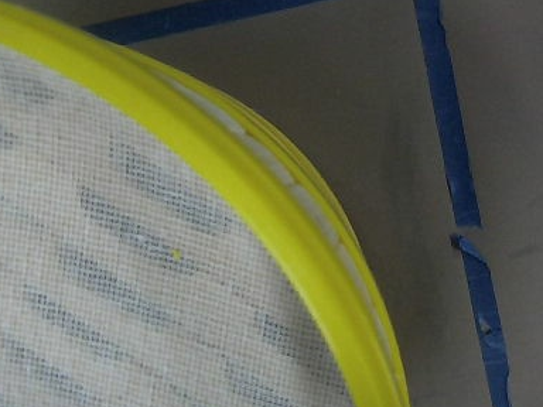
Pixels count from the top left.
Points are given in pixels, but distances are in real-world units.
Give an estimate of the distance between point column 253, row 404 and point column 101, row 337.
44 mm
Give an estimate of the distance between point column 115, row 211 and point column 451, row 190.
138 mm
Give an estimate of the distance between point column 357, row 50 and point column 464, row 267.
96 mm
